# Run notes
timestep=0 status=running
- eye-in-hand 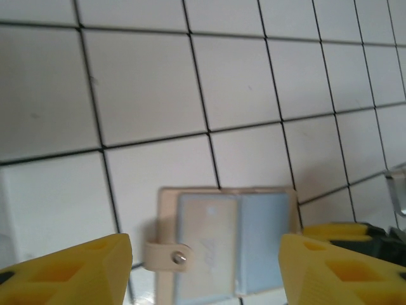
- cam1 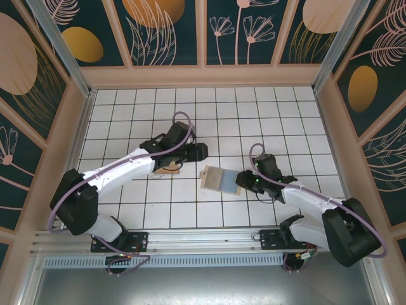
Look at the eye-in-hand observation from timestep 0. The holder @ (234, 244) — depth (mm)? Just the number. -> 240
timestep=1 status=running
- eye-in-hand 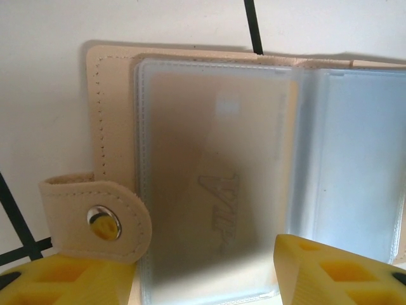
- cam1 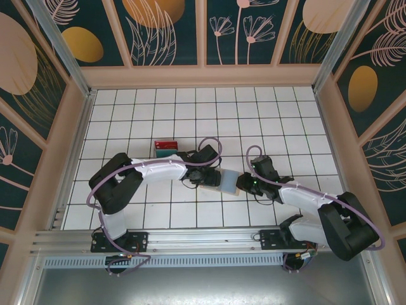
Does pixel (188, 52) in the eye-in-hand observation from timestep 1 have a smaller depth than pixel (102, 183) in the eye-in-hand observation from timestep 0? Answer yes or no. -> yes
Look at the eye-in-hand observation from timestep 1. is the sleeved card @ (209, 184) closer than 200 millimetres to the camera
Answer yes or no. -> yes
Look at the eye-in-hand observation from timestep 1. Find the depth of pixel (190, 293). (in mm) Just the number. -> 101
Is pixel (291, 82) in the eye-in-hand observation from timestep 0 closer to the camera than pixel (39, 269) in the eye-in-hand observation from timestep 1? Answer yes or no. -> no
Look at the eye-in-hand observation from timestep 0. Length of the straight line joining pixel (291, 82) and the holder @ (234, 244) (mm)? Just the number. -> 201
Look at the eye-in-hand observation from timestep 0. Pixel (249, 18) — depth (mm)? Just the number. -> 283
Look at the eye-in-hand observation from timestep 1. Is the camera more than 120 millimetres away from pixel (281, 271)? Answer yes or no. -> no
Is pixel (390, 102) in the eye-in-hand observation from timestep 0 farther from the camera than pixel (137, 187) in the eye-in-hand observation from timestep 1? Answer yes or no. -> yes
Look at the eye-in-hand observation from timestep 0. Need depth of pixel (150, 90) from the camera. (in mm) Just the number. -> 224
